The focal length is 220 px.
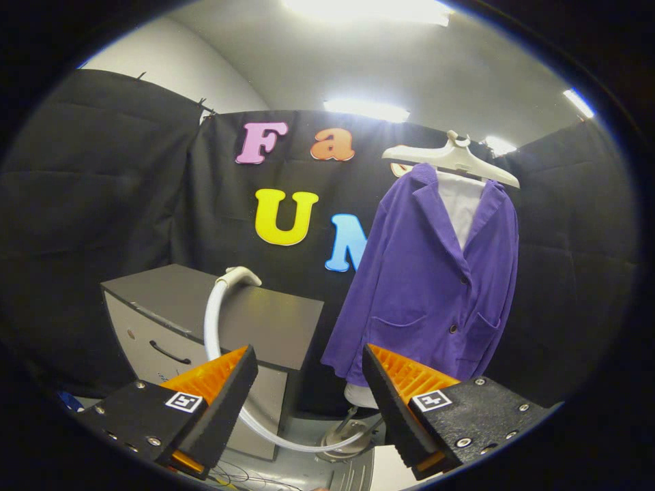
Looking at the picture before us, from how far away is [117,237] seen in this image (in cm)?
63.8

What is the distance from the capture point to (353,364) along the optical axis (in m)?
0.439

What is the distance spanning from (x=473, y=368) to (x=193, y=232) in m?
1.257

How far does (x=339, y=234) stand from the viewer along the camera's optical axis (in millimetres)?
1020

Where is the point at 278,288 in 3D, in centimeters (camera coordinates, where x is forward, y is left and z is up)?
(104.5, 23.8, -24.1)

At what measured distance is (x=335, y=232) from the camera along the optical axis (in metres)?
1.032

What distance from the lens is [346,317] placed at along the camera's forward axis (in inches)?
19.39

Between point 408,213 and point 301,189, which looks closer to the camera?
point 408,213

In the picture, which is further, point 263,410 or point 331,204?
point 331,204

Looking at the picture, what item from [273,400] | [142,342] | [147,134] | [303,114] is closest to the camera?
[273,400]

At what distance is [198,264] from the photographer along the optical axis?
0.972 metres

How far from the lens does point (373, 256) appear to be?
478 mm

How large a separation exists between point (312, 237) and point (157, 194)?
2.673ft

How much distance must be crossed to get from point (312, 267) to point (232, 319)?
26.54 inches

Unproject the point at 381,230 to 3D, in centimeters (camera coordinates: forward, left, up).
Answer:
(47.5, -11.8, 3.7)

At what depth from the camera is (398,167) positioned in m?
0.972

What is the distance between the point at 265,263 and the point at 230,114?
102.6 centimetres

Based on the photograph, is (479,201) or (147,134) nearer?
(479,201)

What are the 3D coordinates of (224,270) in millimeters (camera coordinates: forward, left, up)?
(1000, 502, -137)

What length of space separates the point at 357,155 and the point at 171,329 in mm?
1078

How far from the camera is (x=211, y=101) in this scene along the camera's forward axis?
1.247m

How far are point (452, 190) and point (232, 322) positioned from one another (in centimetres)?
56.2

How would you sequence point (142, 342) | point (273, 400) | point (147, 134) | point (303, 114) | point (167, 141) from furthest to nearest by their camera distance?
point (303, 114) > point (167, 141) > point (147, 134) > point (142, 342) > point (273, 400)
